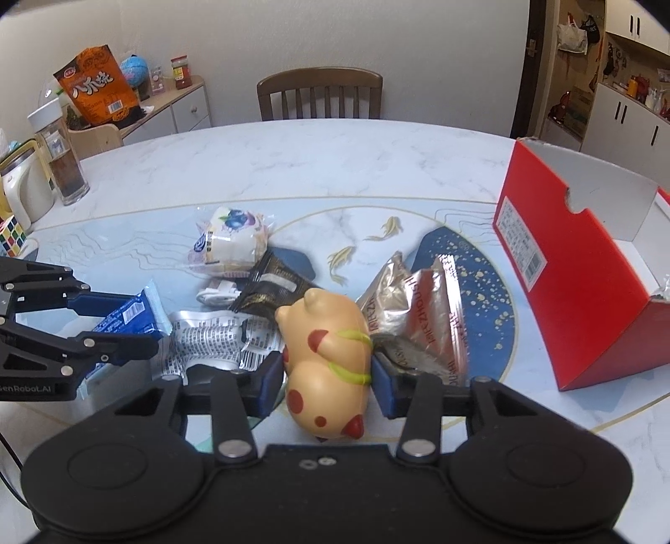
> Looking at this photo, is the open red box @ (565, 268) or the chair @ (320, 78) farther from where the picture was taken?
The chair.
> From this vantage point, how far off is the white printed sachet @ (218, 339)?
About 0.20 metres.
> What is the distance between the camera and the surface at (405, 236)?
About 0.31 metres.
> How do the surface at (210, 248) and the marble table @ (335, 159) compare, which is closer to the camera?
The surface at (210, 248).
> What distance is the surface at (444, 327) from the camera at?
About 0.19 metres.
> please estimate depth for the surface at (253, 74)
About 0.97 metres.
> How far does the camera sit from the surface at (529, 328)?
About 0.22 metres.
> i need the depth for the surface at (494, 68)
About 0.88 metres.
